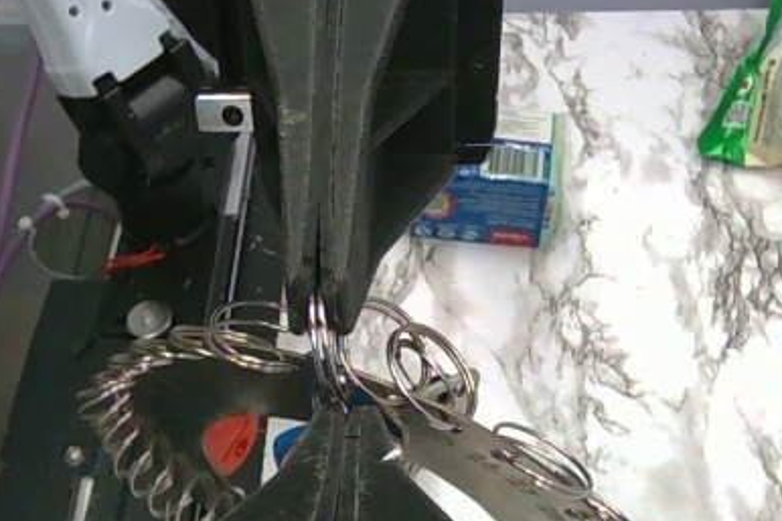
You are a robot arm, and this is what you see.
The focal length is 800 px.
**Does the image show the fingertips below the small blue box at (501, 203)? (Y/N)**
Y

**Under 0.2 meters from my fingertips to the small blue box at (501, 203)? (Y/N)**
N

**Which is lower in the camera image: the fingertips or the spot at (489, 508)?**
the spot at (489, 508)

